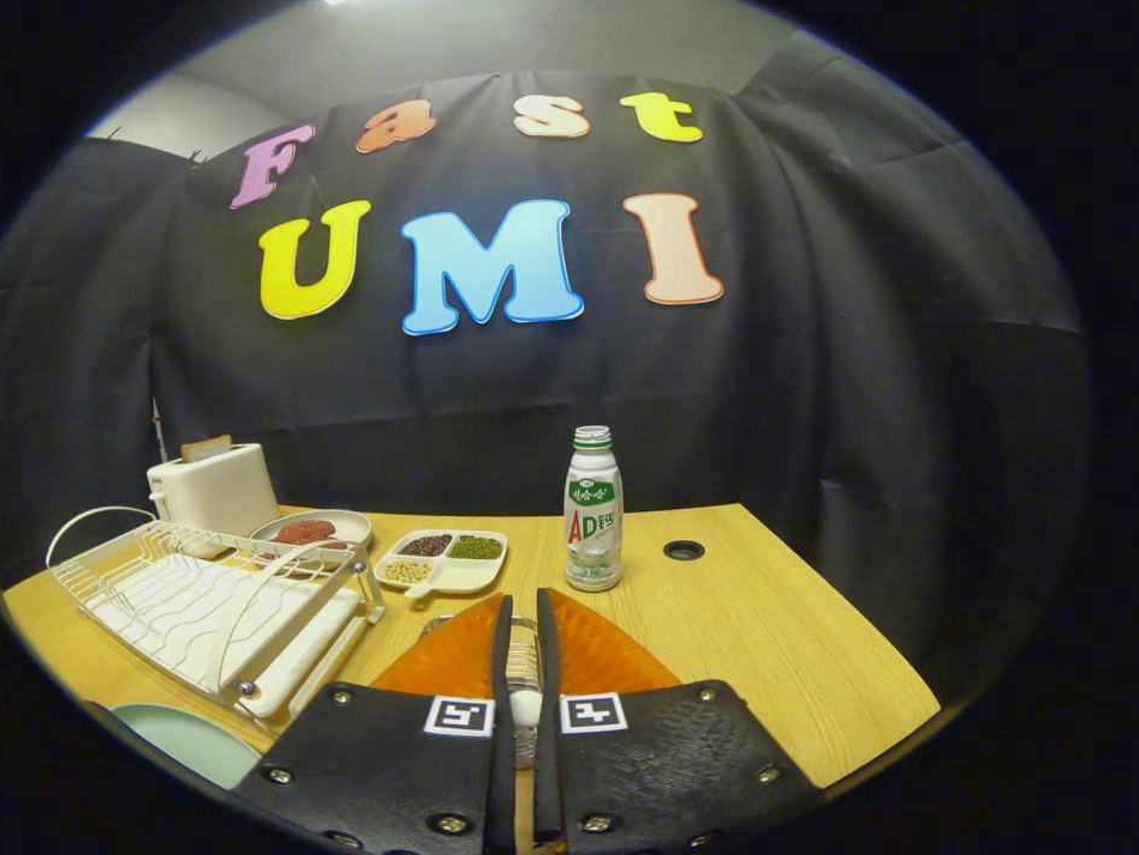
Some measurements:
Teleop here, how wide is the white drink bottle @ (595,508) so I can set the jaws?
5.8 cm

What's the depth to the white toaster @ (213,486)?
44.3 cm

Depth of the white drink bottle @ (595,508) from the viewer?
36.4 cm

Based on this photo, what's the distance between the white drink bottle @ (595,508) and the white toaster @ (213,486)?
54.5 cm

